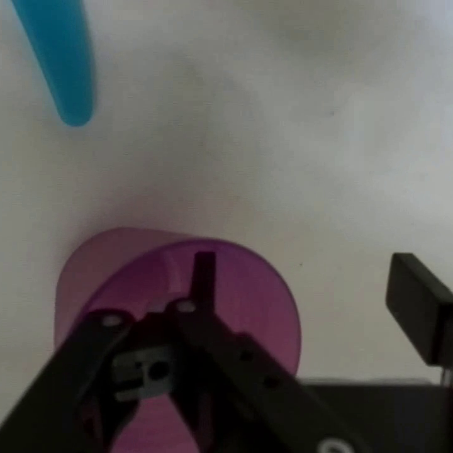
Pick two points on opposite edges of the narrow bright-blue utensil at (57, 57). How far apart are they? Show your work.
Real span ≈ 2.0 cm
Endpoints: (39, 66), (92, 43)
Apparent span = √((92 − 39)² + (66 − 43)²) = 58 px
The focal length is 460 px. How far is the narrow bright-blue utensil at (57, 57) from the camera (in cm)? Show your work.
Distance = focal length × real span / apparent span = 460 × 2.0 / 58 = 15.9 cm
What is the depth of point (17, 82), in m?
0.16
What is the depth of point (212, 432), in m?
0.10
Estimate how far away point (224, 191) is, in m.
0.20
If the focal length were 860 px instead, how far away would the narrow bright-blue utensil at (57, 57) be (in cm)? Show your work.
Distance = focal length × real span / apparent span = 860 × 2.0 / 58 = 29.7 cm
